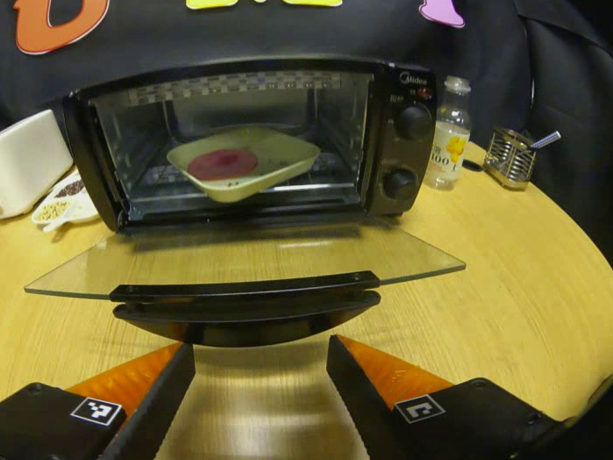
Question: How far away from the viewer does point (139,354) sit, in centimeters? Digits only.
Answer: 16

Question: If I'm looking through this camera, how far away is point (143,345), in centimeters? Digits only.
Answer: 17

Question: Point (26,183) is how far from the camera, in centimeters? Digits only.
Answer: 27

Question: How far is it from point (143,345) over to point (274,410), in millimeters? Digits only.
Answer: 113

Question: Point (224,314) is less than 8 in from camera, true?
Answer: Yep

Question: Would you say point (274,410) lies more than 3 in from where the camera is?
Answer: Yep

